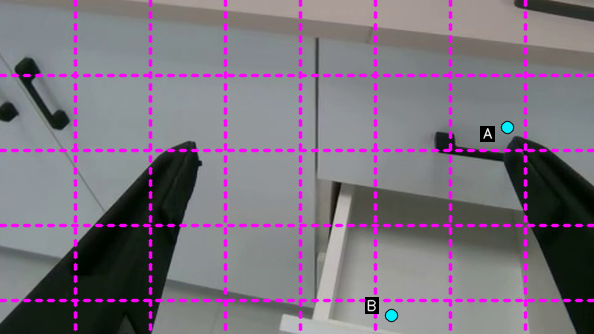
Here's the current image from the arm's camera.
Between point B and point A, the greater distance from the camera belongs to point B.
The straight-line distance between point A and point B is 12.6 inches.
